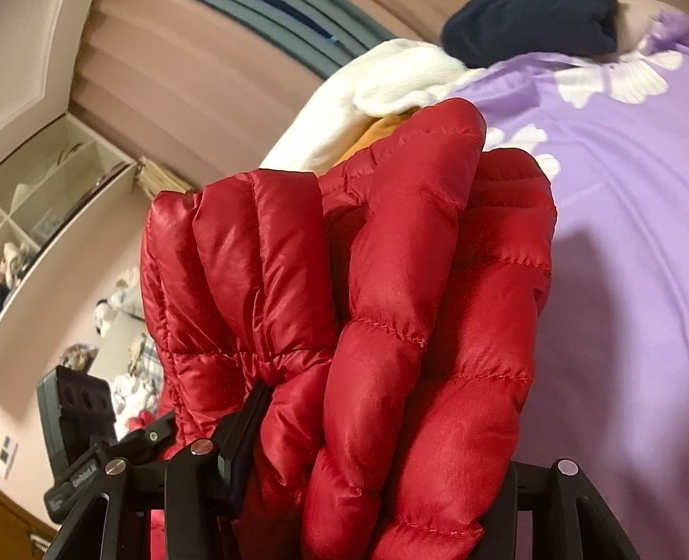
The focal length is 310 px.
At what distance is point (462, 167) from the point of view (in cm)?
8.4

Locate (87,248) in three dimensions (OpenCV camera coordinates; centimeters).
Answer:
(-132.6, -20.7, 122.0)

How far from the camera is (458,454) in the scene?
0.057 m

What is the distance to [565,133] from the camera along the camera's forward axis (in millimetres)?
188

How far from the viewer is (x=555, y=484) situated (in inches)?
2.29

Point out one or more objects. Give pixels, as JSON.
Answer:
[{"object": "sheet", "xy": [645, 216]}, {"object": "navy garment", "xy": [529, 10]}]

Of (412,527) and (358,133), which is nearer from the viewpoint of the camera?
(412,527)

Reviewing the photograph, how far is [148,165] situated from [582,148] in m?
1.777

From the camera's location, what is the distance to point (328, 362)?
0.294 ft

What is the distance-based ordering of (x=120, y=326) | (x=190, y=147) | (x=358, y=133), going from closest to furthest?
1. (x=358, y=133)
2. (x=120, y=326)
3. (x=190, y=147)

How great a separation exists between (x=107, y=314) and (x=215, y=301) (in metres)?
1.494

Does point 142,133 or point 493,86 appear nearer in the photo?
point 493,86

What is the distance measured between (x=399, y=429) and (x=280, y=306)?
0.049 m

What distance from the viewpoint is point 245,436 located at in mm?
79

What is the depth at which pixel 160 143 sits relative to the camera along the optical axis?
1.319 meters

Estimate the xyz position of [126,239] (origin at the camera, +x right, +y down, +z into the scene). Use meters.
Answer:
(-1.180, -0.251, 1.396)

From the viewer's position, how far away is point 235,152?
4.482ft

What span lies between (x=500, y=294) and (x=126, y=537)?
0.110 metres
